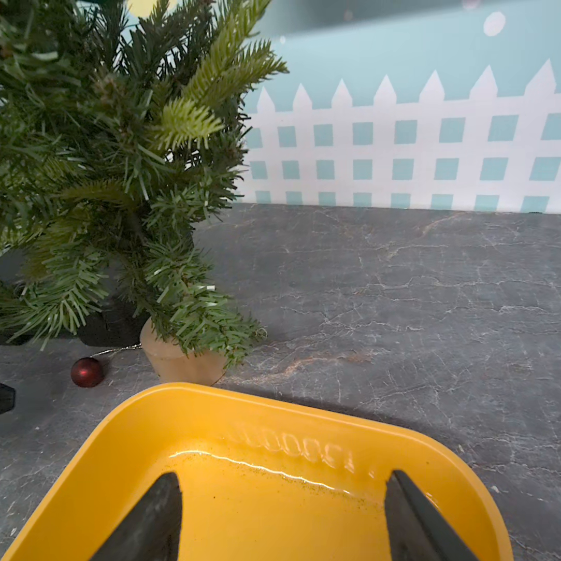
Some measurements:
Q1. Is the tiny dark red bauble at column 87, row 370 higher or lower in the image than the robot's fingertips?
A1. higher

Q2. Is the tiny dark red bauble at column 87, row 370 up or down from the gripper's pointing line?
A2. down

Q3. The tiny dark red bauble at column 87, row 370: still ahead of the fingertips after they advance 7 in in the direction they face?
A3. yes

